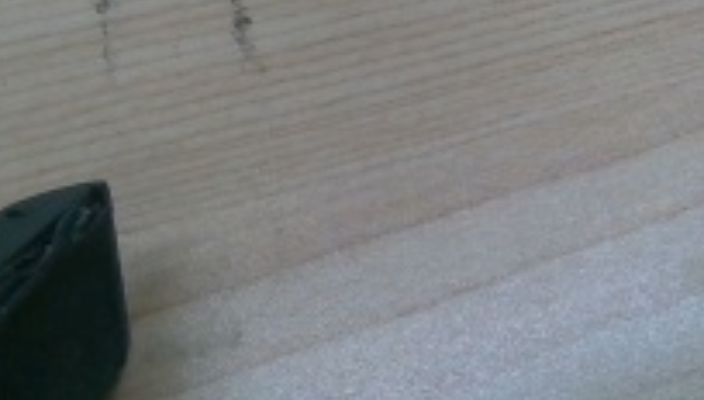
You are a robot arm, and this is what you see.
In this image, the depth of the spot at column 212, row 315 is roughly 108 mm.
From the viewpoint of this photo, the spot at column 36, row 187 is 116 mm away.
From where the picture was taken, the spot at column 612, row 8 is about 121 mm away.
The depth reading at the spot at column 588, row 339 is 102 mm.
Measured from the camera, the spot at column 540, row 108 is 115 mm away.
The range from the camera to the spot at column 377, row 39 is 122 mm.
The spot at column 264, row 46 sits 123 mm from the camera.
